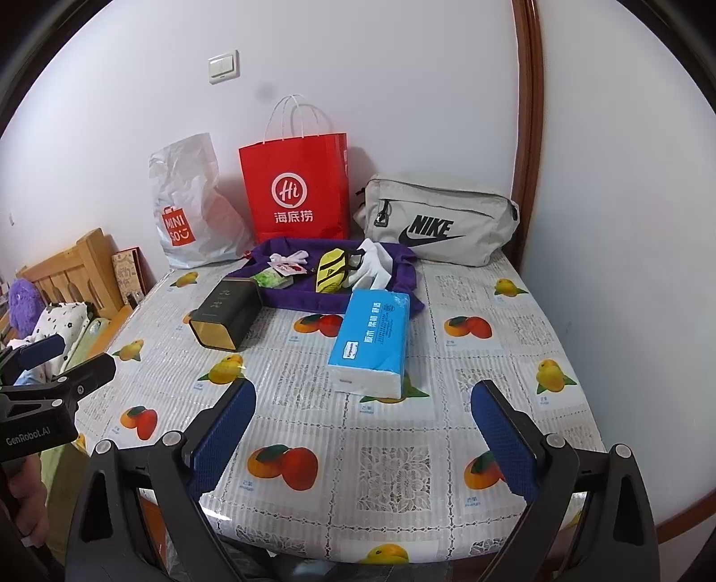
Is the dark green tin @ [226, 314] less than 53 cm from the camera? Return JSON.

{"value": true}

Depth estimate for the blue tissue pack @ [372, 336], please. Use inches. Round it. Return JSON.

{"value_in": 14}

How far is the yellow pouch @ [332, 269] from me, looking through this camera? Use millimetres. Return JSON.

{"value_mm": 515}

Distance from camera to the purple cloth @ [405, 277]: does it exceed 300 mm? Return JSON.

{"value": true}

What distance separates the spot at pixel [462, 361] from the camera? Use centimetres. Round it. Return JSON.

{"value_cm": 38}

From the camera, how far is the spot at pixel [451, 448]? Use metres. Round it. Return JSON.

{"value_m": 0.28}

